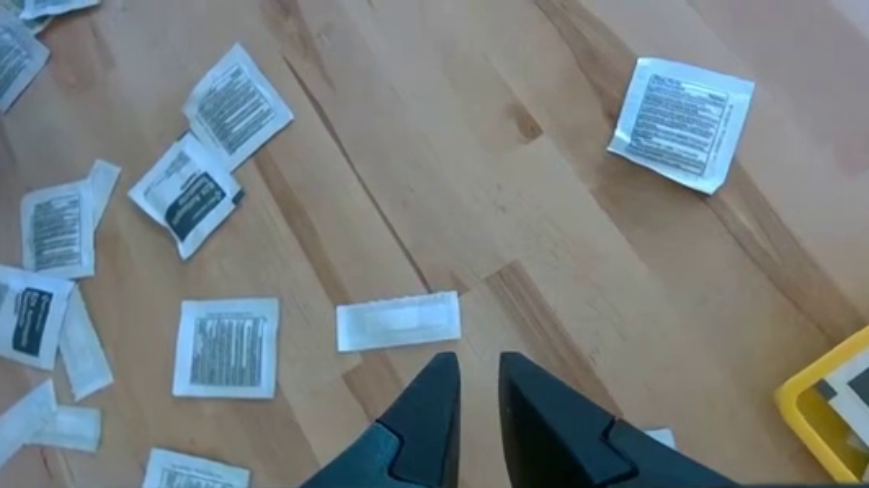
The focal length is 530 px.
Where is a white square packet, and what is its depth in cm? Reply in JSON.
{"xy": [188, 190], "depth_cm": 29.0}
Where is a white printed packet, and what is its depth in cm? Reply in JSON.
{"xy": [686, 105], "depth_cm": 23.7}
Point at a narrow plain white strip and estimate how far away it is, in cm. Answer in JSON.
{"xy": [22, 421], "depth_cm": 29.4}
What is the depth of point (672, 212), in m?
0.233
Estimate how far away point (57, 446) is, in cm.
28.6
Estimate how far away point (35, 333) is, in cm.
29.9
